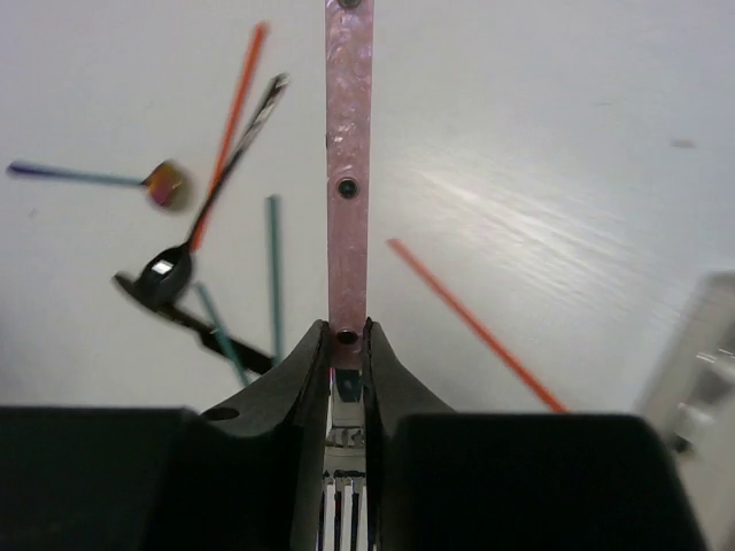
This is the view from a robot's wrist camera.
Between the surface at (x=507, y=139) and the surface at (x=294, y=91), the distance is 166 millimeters.
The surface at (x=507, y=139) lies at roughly 309 millimeters from the camera.
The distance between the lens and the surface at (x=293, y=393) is 87 millimeters.
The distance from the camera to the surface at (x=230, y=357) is 359 millimeters.
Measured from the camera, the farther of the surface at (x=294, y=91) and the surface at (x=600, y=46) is the surface at (x=294, y=91).
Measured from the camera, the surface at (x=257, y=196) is 356 millimeters away.
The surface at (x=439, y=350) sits 318 millimeters from the camera.
